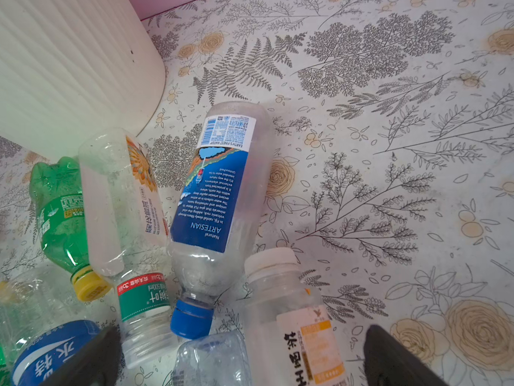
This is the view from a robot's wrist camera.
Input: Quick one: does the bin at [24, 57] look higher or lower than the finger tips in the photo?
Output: The bin at [24, 57] is higher in the photo.
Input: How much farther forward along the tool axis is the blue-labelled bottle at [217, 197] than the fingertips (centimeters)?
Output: Looks like 10.5 centimeters.
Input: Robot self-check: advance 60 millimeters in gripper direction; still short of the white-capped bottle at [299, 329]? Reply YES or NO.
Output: NO.
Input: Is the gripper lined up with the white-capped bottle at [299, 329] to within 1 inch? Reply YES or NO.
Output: NO.
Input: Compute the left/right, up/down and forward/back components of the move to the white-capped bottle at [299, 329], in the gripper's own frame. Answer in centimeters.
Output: Move the gripper 3.5 centimeters to the right, 4.3 centimeters down and 3.8 centimeters forward.
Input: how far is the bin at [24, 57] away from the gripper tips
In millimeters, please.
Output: 282 millimeters away.
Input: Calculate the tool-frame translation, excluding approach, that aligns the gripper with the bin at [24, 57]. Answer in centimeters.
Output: The sideways and vertical offset from the gripper's axis to the bin at [24, 57] is 18.8 centimeters to the left and 9.2 centimeters up.
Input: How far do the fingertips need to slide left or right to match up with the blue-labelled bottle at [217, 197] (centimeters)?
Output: 1.6 centimeters to the left, more or less.
